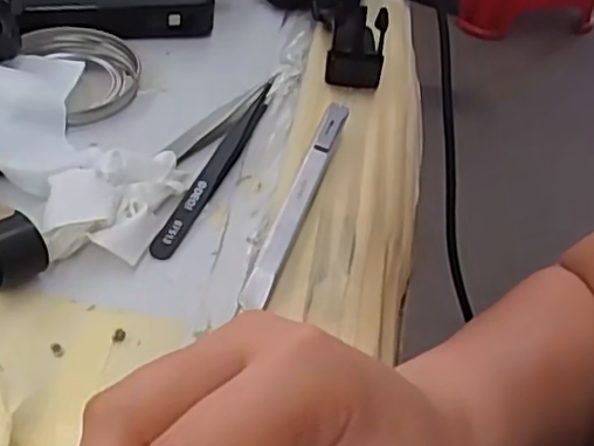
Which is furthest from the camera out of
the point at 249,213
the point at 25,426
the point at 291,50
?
the point at 291,50

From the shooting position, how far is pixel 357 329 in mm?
301

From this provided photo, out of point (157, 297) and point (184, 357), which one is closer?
point (184, 357)

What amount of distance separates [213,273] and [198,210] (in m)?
0.035

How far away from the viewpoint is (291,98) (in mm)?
402

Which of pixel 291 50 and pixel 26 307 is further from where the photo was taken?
pixel 291 50

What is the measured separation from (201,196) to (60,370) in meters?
0.105

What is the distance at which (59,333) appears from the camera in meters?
0.277

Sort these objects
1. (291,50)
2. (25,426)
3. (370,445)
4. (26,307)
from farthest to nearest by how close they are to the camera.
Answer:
(291,50), (26,307), (25,426), (370,445)

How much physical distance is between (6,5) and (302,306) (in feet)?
0.780

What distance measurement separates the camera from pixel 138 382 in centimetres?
17.0

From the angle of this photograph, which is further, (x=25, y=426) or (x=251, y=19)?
(x=251, y=19)

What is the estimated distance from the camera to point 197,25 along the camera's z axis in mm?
431

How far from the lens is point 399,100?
423mm

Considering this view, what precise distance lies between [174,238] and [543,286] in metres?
0.186

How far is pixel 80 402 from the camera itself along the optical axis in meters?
0.259

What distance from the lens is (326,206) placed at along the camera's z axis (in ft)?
1.105

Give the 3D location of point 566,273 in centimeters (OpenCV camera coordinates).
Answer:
(13.4, 2.5, 38.6)

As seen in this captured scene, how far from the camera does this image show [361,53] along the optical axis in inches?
15.82

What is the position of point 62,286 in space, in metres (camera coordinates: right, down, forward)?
(-0.096, 0.026, 0.291)

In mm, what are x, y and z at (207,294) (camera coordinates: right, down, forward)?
(-37, 30, 302)

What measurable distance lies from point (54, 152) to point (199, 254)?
0.290 feet

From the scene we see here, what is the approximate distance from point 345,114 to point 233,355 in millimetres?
214
